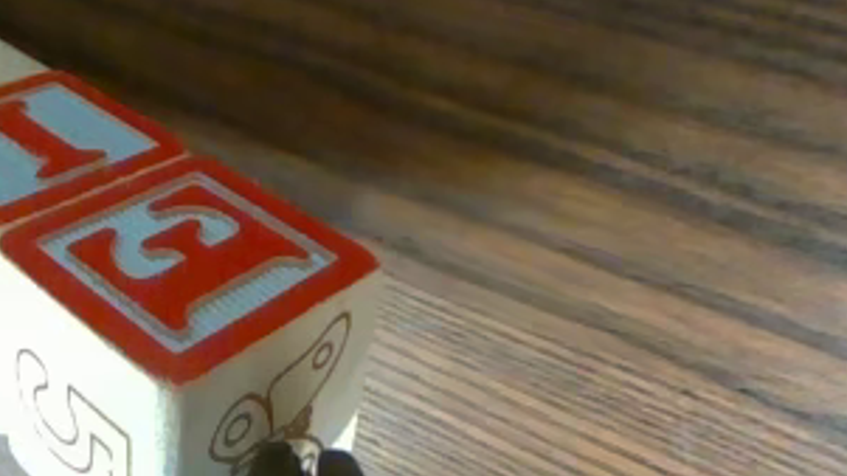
- the red-lettered wooden cube at column 184, row 297 width, estimated: 4.3 cm
